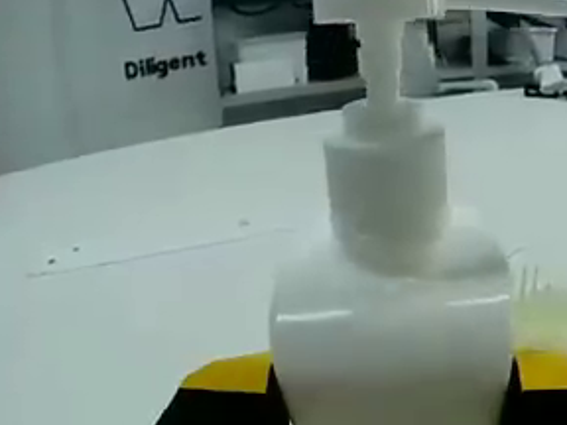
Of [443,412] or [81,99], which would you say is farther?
[81,99]

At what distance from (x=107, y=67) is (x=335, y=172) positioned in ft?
8.395

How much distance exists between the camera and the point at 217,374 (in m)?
0.103

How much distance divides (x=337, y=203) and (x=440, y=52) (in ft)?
8.874

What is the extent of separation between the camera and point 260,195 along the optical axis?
21.17 inches

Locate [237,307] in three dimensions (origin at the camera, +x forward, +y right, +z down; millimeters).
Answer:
(316, -38, 73)

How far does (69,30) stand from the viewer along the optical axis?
211.9 centimetres

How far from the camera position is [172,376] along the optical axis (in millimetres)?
250

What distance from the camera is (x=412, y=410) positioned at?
0.087m

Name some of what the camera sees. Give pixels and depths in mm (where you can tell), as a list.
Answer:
- white table [30, 311]
- white pump bottle [388, 370]: 84 mm

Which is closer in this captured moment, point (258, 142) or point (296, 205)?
point (296, 205)

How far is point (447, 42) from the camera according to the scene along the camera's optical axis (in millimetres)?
2367

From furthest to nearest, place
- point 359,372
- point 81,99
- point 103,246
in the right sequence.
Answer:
point 81,99, point 103,246, point 359,372

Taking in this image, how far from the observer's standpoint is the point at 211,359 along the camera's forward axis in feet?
0.863

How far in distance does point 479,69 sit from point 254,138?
1793 millimetres

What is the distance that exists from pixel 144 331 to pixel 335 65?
2.219 metres

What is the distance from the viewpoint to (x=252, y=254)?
1.285 ft

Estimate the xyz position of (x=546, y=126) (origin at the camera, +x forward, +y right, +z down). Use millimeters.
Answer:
(665, 494, -161)
